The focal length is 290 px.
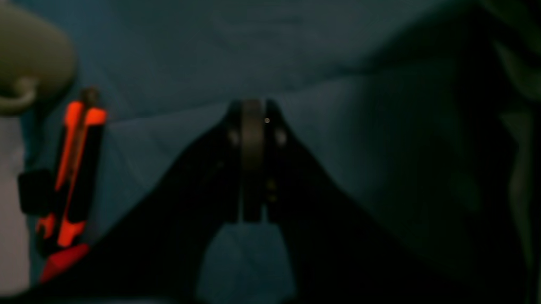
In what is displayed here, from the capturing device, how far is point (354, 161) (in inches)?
6.17

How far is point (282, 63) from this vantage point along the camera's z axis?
16.9cm

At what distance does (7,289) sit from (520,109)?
0.485 metres

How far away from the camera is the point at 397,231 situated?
15.1 cm

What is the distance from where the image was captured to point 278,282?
17.8cm

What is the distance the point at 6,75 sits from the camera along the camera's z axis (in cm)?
19.3

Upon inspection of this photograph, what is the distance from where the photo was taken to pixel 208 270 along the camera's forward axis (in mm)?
199

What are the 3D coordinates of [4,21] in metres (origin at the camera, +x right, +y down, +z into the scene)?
(-0.190, -0.094, 0.189)

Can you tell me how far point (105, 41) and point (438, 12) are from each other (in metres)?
0.238

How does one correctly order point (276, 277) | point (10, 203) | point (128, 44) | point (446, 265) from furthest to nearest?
point (10, 203), point (128, 44), point (276, 277), point (446, 265)

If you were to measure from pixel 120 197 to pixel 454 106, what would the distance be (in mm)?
237

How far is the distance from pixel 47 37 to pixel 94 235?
0.172 metres

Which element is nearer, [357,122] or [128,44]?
[357,122]

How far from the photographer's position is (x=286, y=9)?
0.165 m

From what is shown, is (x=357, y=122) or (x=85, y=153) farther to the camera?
(x=85, y=153)

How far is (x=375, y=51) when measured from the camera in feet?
0.486

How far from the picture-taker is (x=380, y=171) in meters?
0.152

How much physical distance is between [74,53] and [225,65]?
0.162 m

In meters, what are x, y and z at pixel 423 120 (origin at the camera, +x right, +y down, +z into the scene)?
(0.073, -0.015, 0.142)

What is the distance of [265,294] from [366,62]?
14.8 centimetres

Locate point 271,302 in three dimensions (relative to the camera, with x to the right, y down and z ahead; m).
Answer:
(0.000, 0.093, 0.180)

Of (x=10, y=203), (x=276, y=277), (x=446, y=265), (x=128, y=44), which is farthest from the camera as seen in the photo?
(x=10, y=203)
